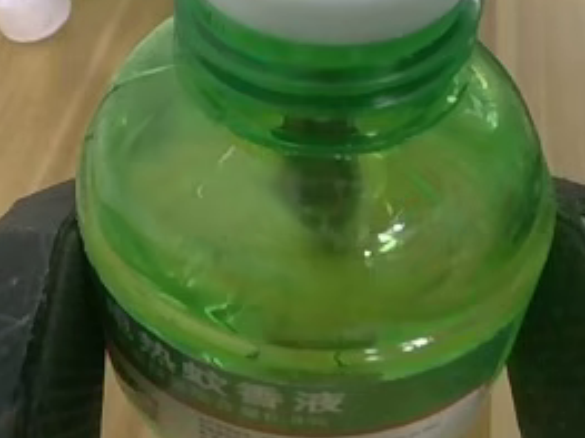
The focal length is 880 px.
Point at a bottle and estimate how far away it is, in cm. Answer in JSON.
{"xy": [319, 187], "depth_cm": 6.6}
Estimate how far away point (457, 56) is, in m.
0.065
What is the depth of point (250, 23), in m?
0.061
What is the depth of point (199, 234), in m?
0.068
